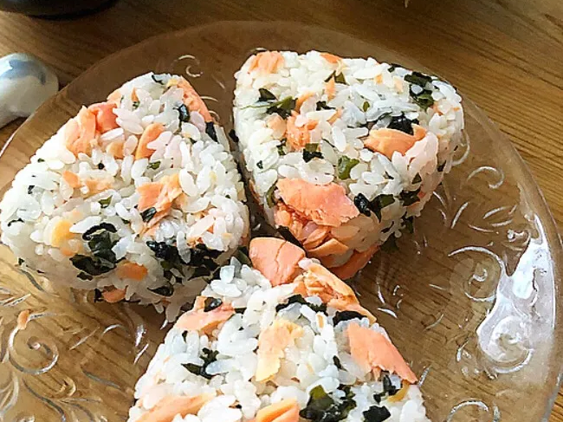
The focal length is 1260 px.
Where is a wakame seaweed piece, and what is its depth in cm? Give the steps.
Location: (327, 408)
Opposite edges: (308, 419), (352, 393)
Size in pixels = √((352 − 308)² + (419 − 393)²) = 51 px
Real size ≈ 1.4 cm
Depth = focal length × real size / size in pixels = 1260 × 1.4 / 51 = 34.6 cm
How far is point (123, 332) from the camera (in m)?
0.388
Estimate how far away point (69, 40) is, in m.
0.472
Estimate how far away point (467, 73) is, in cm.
45.6
